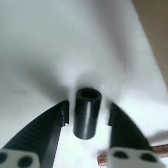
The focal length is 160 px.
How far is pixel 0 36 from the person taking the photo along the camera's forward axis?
0.114 meters

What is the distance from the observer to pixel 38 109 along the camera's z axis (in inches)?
5.66

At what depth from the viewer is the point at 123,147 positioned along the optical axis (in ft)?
0.274

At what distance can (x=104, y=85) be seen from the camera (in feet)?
0.440

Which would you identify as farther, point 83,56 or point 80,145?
point 80,145

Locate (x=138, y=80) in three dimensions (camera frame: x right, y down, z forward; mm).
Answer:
(46, -2, 133)

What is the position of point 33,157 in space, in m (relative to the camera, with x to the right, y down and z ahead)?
(-0.024, 0.035, 0.074)

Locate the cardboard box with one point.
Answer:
[163, 42]

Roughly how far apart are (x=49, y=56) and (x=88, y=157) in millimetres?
120

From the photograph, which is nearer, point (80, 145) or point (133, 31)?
point (133, 31)

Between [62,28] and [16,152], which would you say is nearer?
[16,152]

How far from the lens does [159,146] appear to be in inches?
5.84

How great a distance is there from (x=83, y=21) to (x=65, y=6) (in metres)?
0.015

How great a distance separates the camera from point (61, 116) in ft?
0.403

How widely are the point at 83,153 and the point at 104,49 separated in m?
0.114

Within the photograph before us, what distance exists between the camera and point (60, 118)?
0.395 ft

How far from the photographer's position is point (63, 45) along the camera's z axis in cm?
11.8

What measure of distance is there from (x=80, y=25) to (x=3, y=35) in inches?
2.24
